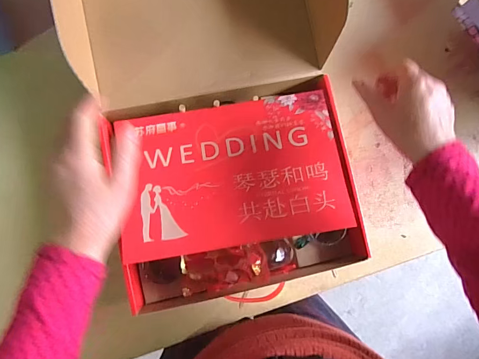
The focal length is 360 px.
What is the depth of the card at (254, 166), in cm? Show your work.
Edges: (122, 234), (349, 196)
Real span ≈ 31.1 cm
Apparent span = √((349 - 122)² + (234 - 196)²) = 230 px
Distance = focal length × real span / apparent span = 360 × 31.1 / 230 = 48.7 cm
